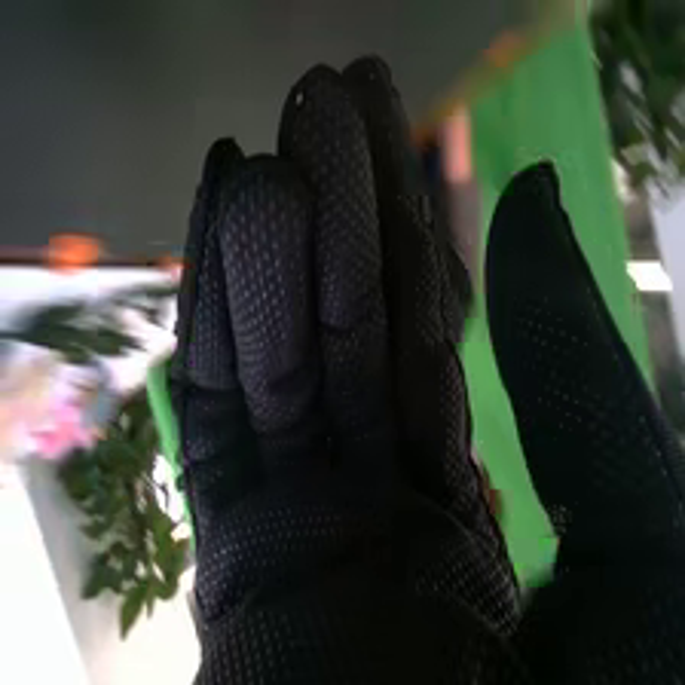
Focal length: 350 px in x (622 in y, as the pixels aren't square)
Does the spot at (496, 175) appear deeper in the image than the spot at (142, 423)? Yes or no?
Answer: No.
Looking at this photo, what's the depth of the spot at (68, 579) in cm?
Answer: 282 cm.
Estimate the distance from the camera to the spot at (38, 496). [cm]
Answer: 280 cm.
Straight-line distance, the spot at (38, 496) to the spot at (56, 295) in cm?
Answer: 361 cm.
Is it the spot at (120, 622) or the spot at (444, 169) that's farther from the camera?
Answer: The spot at (120, 622).
Tell me the distance from the viewpoint to the spot at (56, 295). [cm]
Answer: 17 cm.
